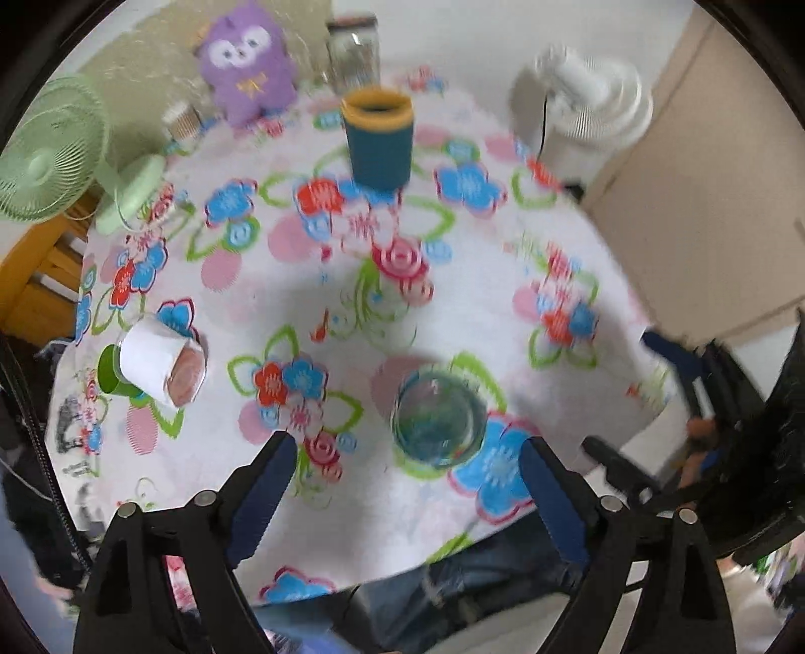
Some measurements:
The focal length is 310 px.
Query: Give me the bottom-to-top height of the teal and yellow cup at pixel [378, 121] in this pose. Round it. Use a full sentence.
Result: In this pose, the height of the teal and yellow cup at pixel [378, 121] is 11 centimetres.
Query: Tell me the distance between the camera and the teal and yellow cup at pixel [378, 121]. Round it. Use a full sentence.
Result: Measured from the camera, the teal and yellow cup at pixel [378, 121] is 21 centimetres away.
